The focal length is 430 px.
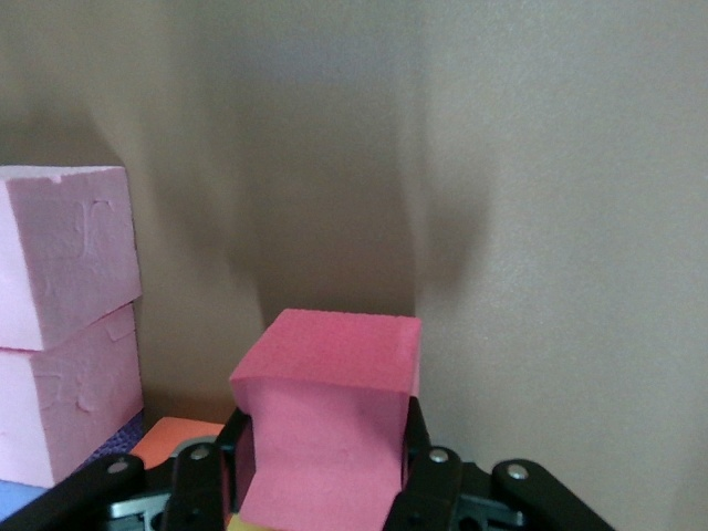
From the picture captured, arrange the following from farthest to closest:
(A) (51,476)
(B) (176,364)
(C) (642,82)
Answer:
(B) (176,364)
(A) (51,476)
(C) (642,82)

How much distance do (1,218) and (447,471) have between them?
162mm

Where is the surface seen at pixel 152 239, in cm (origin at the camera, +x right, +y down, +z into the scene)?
(-9.7, -1.5, 20.2)

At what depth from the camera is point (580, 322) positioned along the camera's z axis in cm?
18.1

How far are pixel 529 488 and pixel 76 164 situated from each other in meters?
0.22

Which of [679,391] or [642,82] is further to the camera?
[679,391]

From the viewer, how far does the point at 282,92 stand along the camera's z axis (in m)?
0.17

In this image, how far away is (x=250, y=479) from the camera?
0.14m

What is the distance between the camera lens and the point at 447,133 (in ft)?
0.55

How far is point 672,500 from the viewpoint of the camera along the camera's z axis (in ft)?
0.65

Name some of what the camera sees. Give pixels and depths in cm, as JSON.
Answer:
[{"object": "red block", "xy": [331, 410], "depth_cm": 13.1}]

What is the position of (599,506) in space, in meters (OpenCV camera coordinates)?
(0.117, 0.114, 0.206)

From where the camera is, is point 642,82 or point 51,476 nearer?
point 642,82

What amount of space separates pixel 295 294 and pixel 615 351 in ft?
0.47

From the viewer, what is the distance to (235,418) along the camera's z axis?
0.14 m

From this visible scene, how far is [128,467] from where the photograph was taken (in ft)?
0.35

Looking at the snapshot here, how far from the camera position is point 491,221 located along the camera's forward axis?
17.5cm

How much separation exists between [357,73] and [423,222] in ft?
0.21
